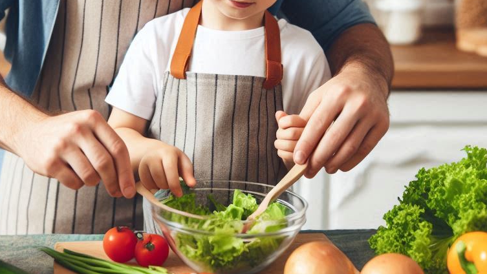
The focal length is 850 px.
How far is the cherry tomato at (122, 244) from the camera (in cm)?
117.5
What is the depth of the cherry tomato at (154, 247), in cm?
116.5
